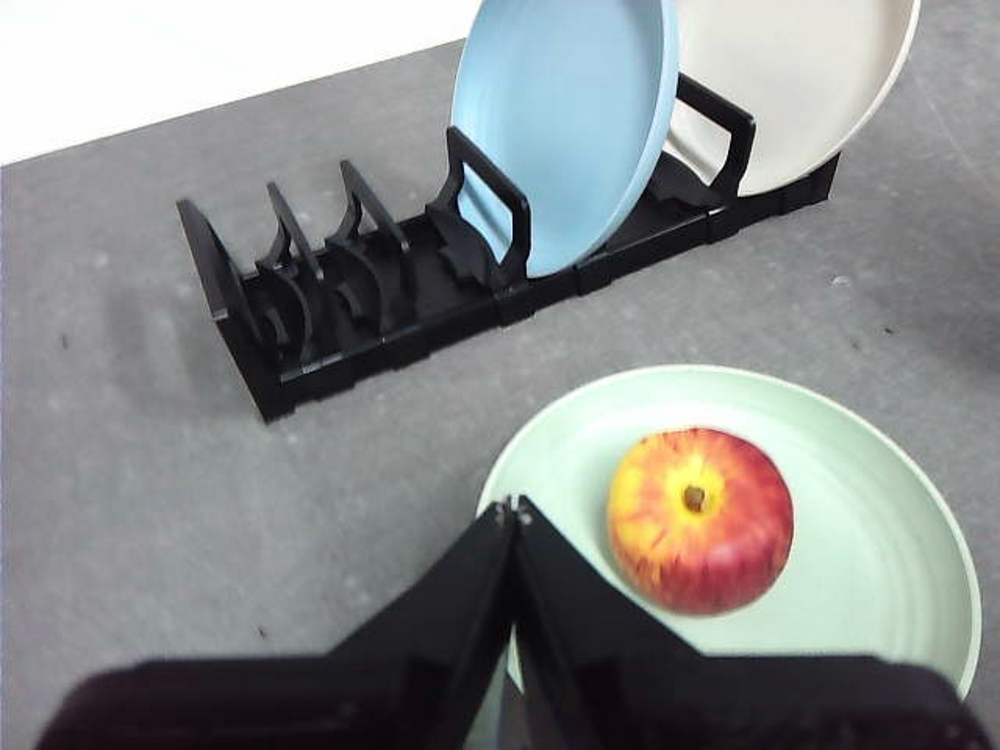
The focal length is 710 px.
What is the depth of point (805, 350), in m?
0.402
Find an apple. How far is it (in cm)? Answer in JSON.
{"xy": [699, 503], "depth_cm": 26.7}
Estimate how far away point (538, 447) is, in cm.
34.6
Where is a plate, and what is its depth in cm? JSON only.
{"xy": [877, 582], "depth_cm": 29.2}
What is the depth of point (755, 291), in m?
0.439
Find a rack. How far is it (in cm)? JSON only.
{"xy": [352, 308], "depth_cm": 42.6}
